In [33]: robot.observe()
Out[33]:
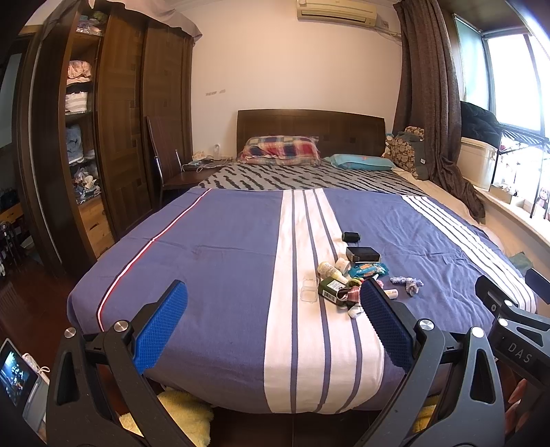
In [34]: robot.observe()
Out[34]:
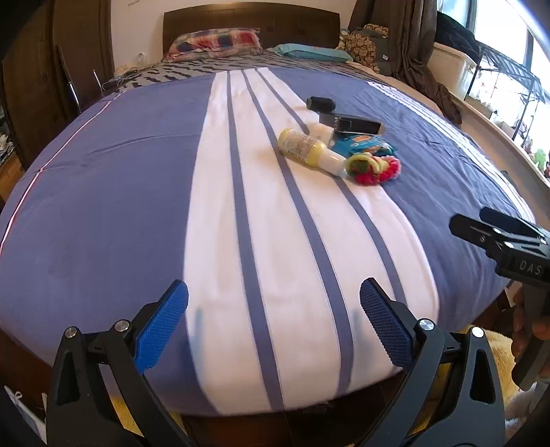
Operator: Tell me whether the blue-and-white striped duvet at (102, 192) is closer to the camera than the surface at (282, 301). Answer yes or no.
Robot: No
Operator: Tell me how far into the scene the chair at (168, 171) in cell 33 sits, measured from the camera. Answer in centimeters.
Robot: 163.6 cm
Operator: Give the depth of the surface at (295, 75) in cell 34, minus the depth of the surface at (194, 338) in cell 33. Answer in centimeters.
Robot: 28.4 cm
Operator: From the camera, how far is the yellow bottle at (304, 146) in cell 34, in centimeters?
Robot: 22.1 cm
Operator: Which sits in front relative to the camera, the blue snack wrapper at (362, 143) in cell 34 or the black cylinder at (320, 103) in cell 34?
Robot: The blue snack wrapper
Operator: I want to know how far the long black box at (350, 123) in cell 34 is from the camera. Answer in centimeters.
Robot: 24.9 cm
